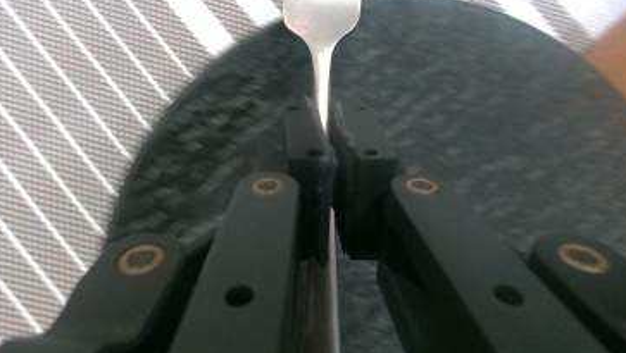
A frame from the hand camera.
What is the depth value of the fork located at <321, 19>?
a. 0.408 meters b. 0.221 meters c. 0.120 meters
c
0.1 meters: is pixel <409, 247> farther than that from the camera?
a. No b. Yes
a
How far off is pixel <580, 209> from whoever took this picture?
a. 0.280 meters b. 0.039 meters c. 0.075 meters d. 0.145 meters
d
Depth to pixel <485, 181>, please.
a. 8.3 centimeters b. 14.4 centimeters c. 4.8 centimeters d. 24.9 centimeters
b
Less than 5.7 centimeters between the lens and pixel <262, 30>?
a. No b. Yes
a
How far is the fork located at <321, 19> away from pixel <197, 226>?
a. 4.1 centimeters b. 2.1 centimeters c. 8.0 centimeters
c
